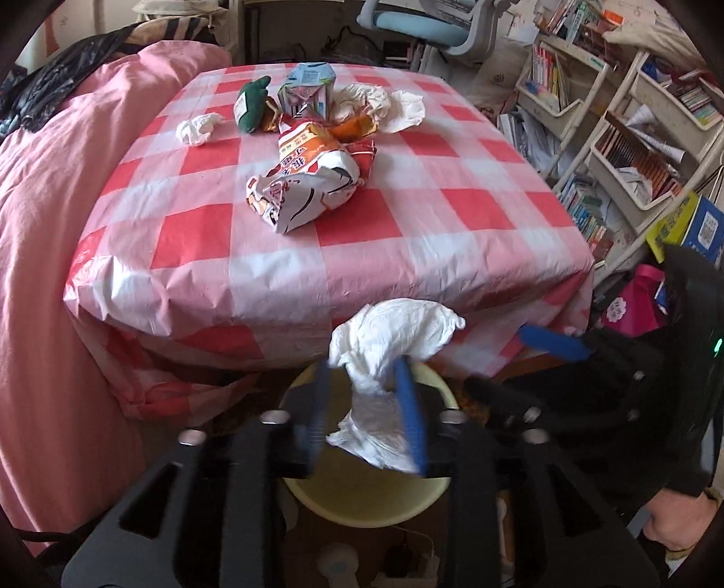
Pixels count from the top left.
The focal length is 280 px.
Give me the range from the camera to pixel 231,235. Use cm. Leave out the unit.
16.4
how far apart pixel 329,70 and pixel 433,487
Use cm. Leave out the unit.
52.3
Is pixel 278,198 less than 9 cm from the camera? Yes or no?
No
